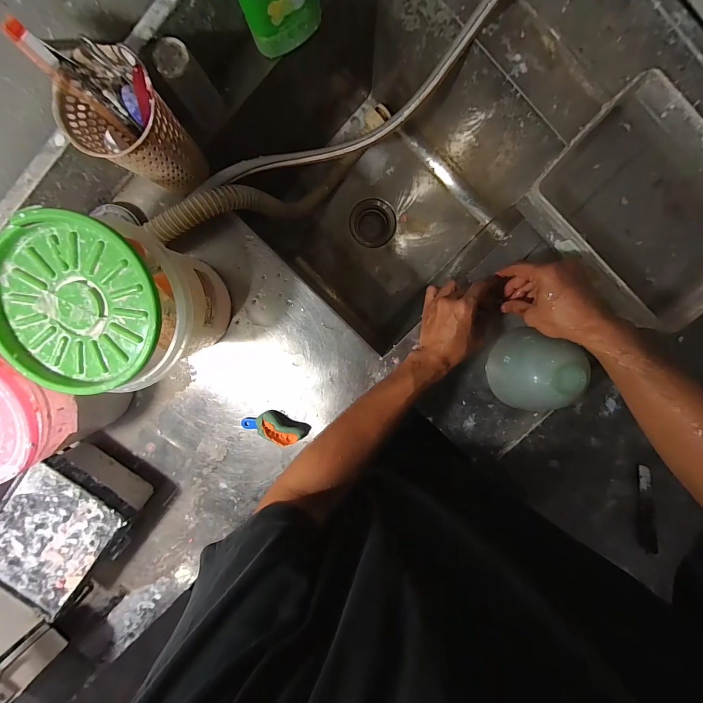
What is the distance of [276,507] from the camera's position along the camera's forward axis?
293mm

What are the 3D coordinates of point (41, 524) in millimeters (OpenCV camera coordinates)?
(-430, 240, 428)

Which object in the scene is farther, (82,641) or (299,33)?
(82,641)

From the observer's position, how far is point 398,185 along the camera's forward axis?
72.0cm

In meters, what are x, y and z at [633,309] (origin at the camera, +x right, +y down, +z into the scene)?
(0.379, -0.056, 0.414)

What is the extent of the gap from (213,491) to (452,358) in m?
0.44

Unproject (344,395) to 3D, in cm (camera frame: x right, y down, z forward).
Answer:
(-1.2, 7.0, 48.9)

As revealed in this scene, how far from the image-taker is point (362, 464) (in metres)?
0.35

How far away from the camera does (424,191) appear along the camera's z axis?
2.344ft

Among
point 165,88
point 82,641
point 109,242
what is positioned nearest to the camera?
point 109,242

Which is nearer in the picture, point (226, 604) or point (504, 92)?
point (226, 604)

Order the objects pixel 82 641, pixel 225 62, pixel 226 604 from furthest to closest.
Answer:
pixel 82 641, pixel 225 62, pixel 226 604

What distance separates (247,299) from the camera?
47.5cm

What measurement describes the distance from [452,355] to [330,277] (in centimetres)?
44.0

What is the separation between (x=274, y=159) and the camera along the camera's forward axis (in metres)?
0.48

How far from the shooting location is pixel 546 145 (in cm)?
45.9

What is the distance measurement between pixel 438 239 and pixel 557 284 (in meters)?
0.42

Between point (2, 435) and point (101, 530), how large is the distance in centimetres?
19.2

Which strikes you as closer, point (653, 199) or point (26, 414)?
point (26, 414)

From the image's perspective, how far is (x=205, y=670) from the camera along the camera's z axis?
0.20 meters

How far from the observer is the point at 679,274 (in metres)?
0.43

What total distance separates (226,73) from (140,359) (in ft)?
1.30

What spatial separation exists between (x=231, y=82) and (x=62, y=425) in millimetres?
493
